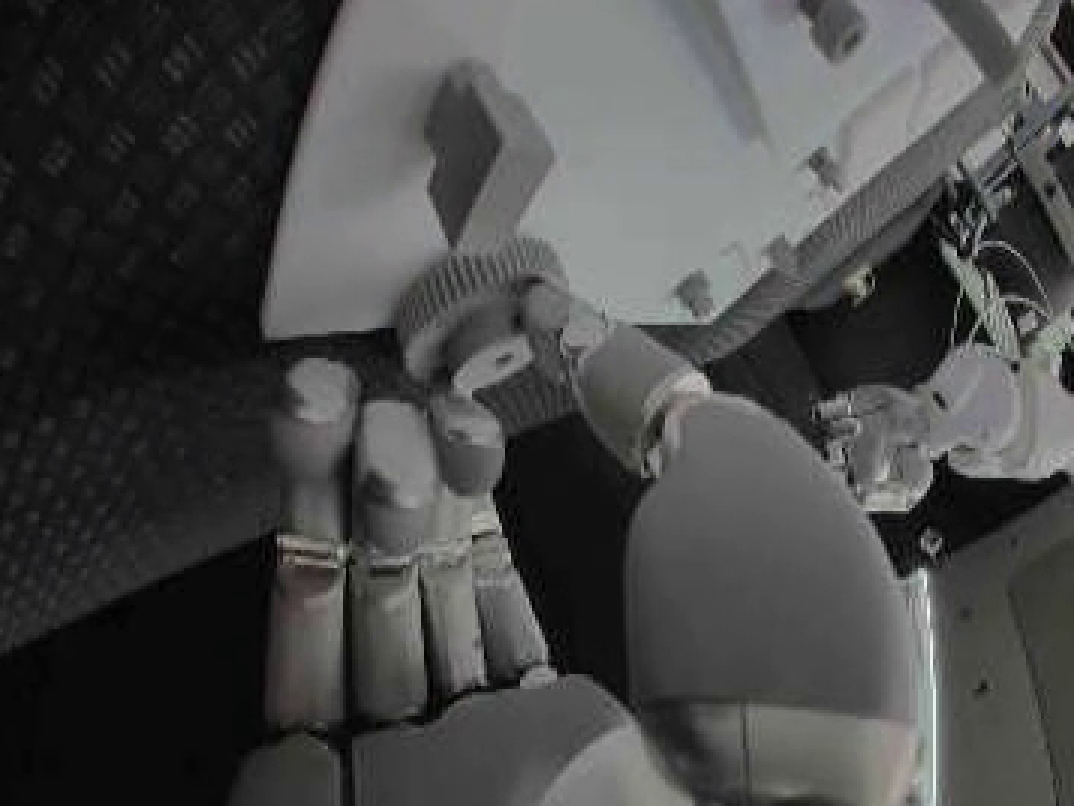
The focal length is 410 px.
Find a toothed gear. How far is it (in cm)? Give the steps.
Location: (455, 290)
Edge pixels: (400, 343), (544, 244)
Span in pixels = √((544 − 400)² + (343 − 244)²) = 175 px
True span ≈ 5.0 cm
Depth = focal length × true span / span in pixels = 410 × 5.0 / 175 = 11.7 cm
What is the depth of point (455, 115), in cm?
6.3
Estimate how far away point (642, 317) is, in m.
0.256
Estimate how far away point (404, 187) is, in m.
0.082
